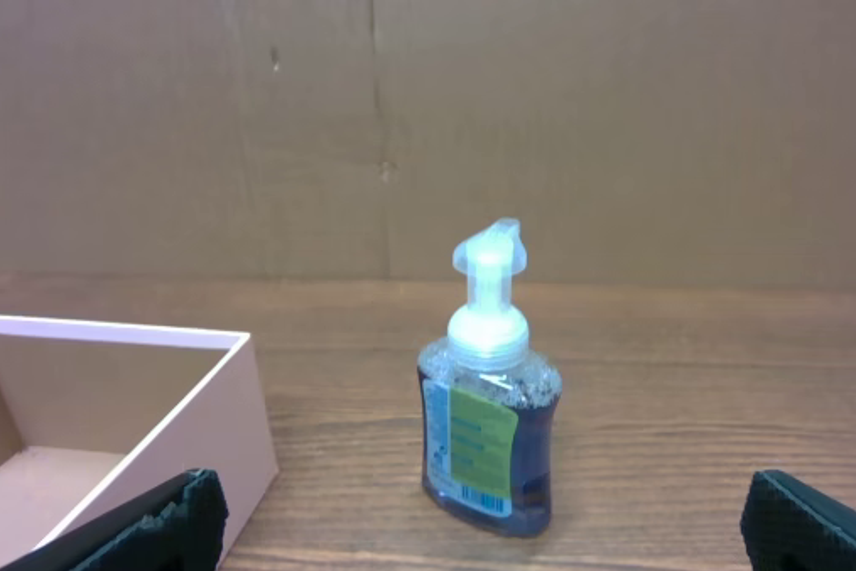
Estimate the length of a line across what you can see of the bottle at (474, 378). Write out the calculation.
Physical size: about 7.5 cm
Edge pixels: (420, 381), (560, 375)
Apparent size = sqrt((560 - 420)^2 + (381 - 375)^2) = 140 px
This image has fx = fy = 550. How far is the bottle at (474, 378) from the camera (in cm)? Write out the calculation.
Depth = focal length * physical size / apparent size = 550 * 7.5 / 140 = 29.5 cm
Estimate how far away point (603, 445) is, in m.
0.38
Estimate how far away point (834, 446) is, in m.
0.38
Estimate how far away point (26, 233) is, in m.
0.62
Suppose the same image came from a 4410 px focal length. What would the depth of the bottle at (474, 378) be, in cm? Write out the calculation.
Depth = focal length * physical size / apparent size = 4410 * 7.5 / 140 = 236.2 cm
